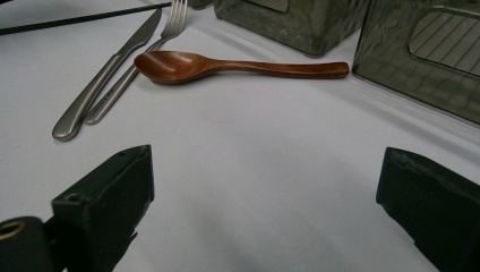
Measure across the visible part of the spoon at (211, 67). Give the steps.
True span ≈ 17.6 cm
Edges: (137, 67), (348, 67)
Span in pixels = 348 − 137 = 211 px
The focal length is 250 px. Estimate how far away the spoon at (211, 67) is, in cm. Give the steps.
Depth = focal length × true span / span in pixels = 250 × 17.6 / 211 = 20.9 cm
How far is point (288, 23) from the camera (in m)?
0.217
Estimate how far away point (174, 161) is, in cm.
16.3
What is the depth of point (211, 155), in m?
0.163
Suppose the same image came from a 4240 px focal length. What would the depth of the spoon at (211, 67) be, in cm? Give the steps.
Depth = focal length × true span / span in pixels = 4240 × 17.6 / 211 = 353.7 cm
